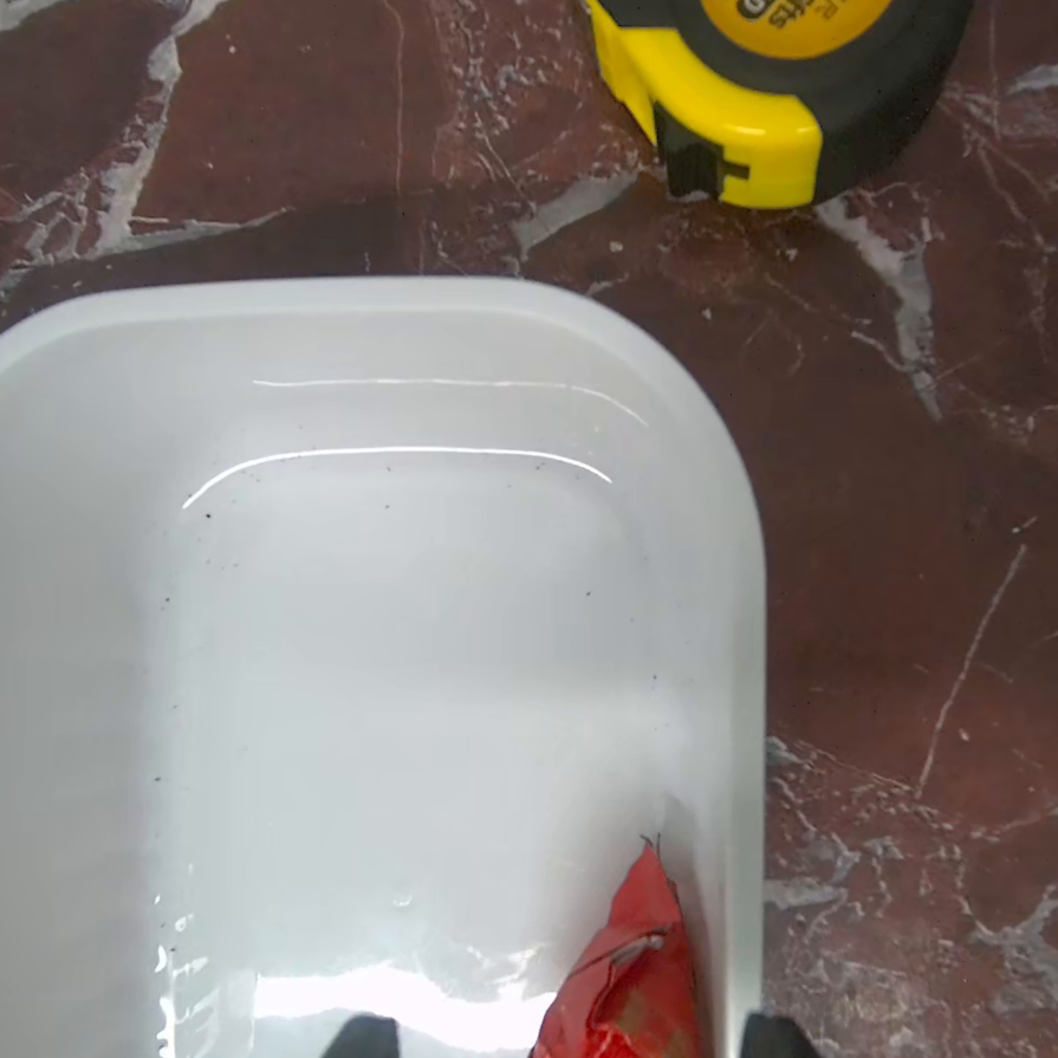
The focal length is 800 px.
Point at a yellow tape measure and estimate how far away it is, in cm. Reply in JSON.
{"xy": [777, 19], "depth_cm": 16.0}
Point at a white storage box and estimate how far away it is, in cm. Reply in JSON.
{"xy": [328, 601], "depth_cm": 20.7}
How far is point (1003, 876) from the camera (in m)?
0.189
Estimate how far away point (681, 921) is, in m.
0.163
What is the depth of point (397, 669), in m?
0.205
